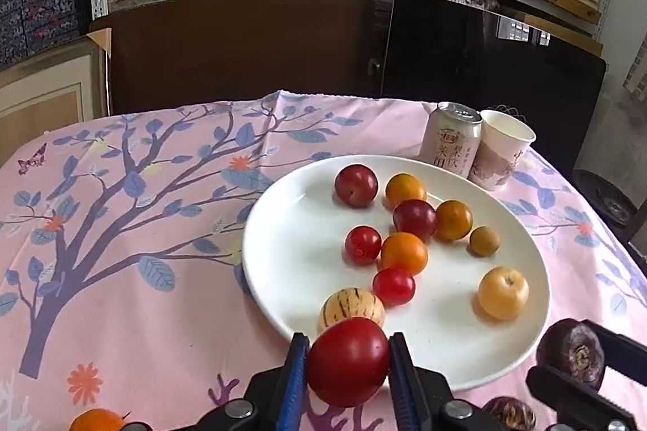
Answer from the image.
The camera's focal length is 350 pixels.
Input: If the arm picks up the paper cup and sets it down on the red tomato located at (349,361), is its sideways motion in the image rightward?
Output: no
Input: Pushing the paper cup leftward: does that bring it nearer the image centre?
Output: yes
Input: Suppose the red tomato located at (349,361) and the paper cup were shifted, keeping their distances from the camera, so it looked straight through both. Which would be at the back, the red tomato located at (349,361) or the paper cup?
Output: the paper cup
